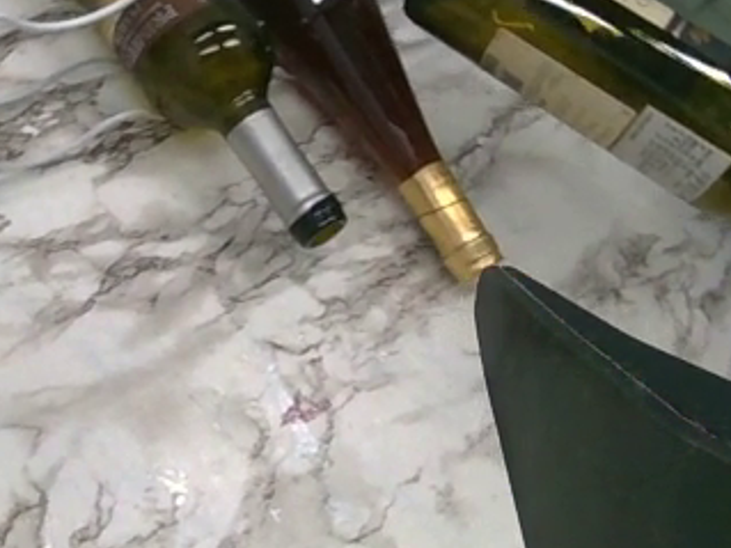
The camera is separated from the point at <280, 312> by 458 mm.
The z-distance from the camera to the point at <638, 521> is 96 mm.
In camera coordinates, the point at <67, 450> has a depth of 380 mm.
In this image, the depth of the point at <354, 124> is roughly 500 mm.
The camera sees the point at <262, 218> at a depth of 481 mm.
As far as I can tell, the point at <651, 312> is 567 mm from the camera.
The 3D distance between the point at <262, 218> and the point at <26, 356> comes to 147 mm.
